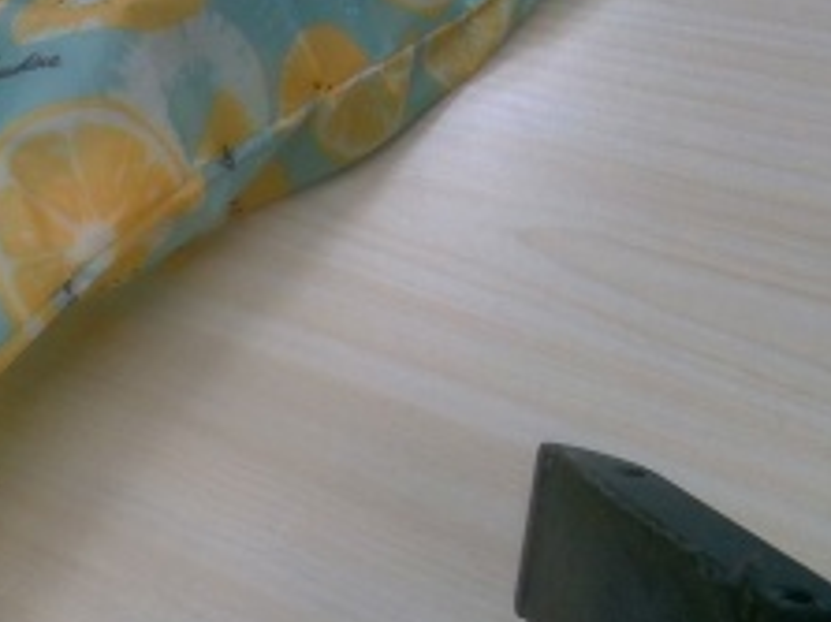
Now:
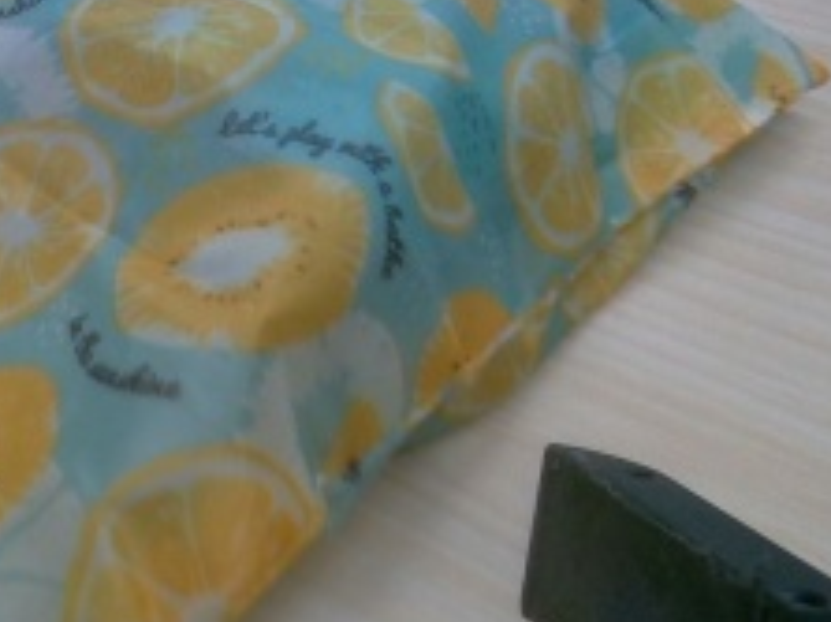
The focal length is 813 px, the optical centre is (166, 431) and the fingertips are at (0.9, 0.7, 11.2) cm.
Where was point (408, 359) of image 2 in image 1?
[268, 68]
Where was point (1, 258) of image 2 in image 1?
out of view
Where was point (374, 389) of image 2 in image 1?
[237, 86]
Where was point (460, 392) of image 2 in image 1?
[325, 114]
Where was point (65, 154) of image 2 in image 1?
out of view
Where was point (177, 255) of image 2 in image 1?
out of view
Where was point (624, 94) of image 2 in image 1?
out of view
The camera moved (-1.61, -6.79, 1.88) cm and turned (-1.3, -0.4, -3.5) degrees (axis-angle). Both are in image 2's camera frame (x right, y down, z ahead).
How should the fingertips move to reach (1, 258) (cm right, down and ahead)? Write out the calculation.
Same point in image 1: out of view, so can't triangulate
Depth by eye ≈ 17.7 cm
Right of the camera = (x − centre x) × depth ÷ focal length = (1 − 166) × 17.7 ÷ 813 = -3.6 cm
Down from the camera = (y − centre y) × depth ÷ focal length = (258 − 431) × 17.7 ÷ 813 = -3.8 cm
Offset = (right, down, depth) − fingertips = (-3.6, -3.8, 17.7) − (0.9, 0.7, 11.2) = (-4.5, -4.5, 6.5) cm
Between the fingers? no
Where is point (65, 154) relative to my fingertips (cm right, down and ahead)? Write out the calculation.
Same point in image 1: out of view, so can't triangulate
Depth by eye ≈ 18.3 cm
Right of the camera = (x − centre x) × depth ÷ focal length = (65 − 166) × 18.3 ÷ 813 = -2.3 cm
Down from the camera = (y − centre y) × depth ÷ focal length = (154 − 431) × 18.3 ÷ 813 = -6.2 cm
Offset = (right, down, depth) − fingertips = (-2.3, -6.2, 18.3) − (0.9, 0.7, 11.2) = (-3.2, -6.9, 7.1) cm
Between the fingers? no
